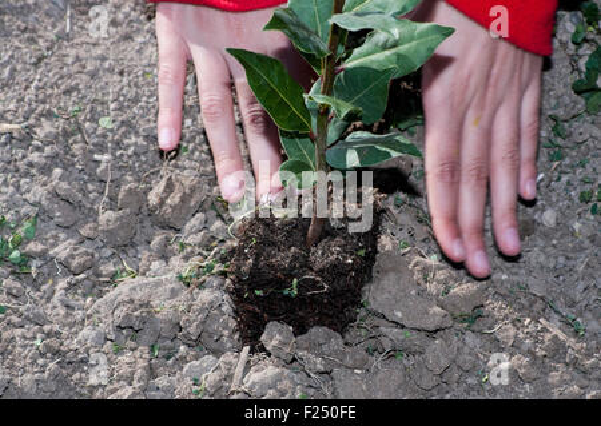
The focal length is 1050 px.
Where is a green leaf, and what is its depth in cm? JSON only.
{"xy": [399, 48], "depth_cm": 45.1}
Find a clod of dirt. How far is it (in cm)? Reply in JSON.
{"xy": [298, 275], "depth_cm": 50.7}
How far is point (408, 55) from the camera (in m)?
0.45
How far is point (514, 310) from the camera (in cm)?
56.2
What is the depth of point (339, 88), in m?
0.46
